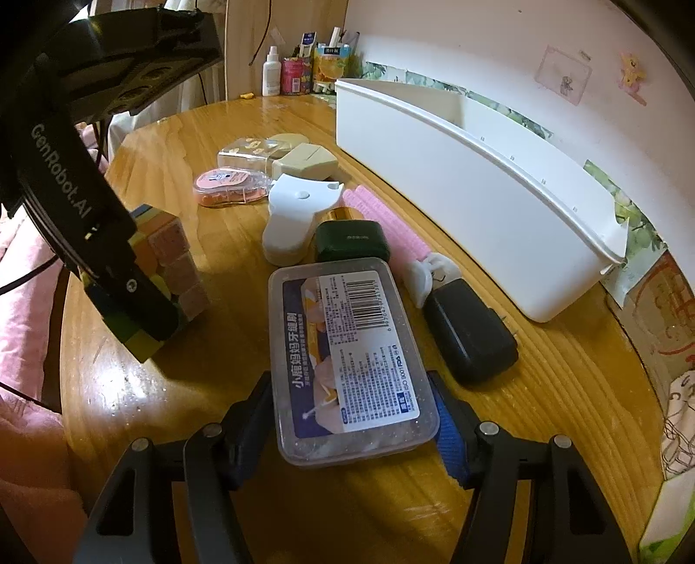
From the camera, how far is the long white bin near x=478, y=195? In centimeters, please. 15.3 centimeters.
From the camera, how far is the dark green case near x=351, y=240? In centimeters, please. 12.9 centimeters.
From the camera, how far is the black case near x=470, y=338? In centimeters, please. 12.2 centimeters.
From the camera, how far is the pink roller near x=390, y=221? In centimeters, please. 16.5 centimeters.
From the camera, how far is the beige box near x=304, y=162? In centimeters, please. 19.7 centimeters.
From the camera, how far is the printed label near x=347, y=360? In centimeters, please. 9.6 centimeters.
